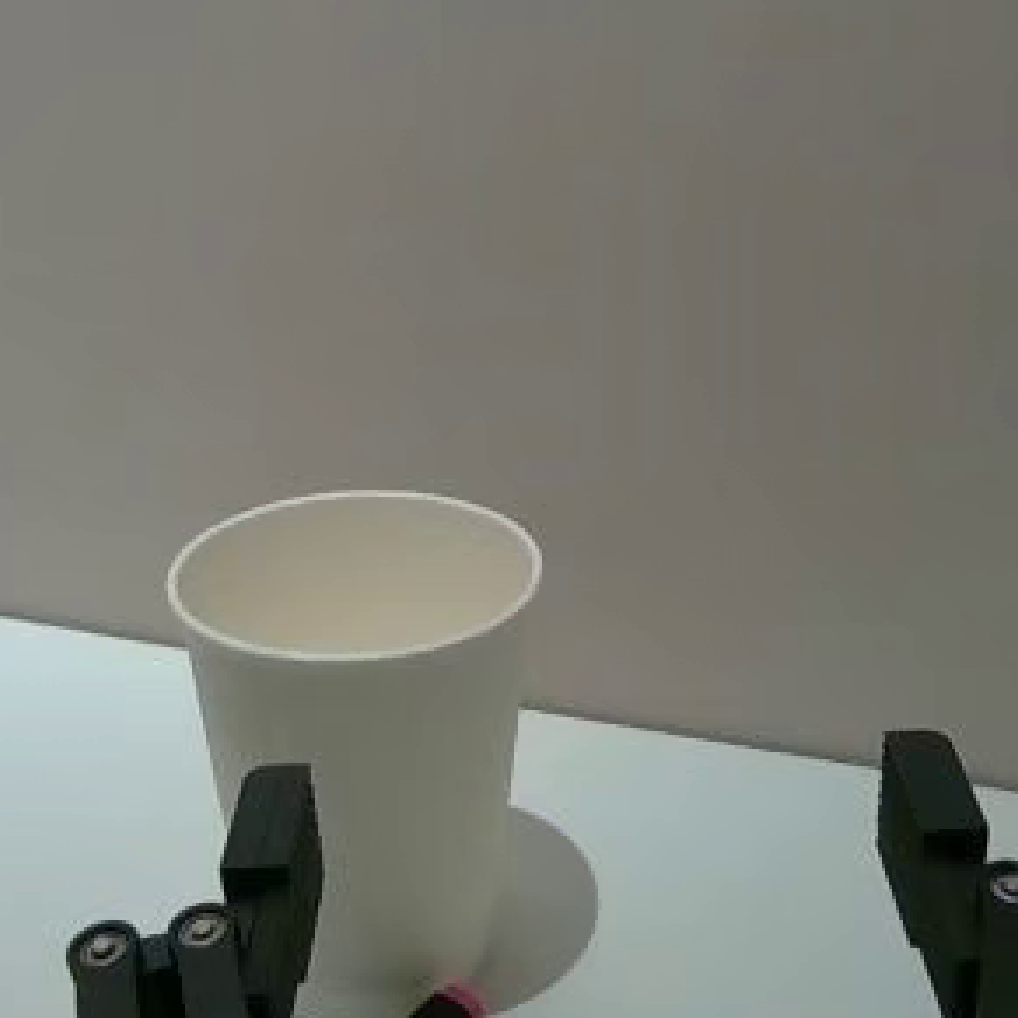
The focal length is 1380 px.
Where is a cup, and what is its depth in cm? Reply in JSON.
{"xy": [358, 704], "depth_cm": 30.1}
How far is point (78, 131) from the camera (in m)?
0.46
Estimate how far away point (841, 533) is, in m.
0.43
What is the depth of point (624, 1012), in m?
0.36
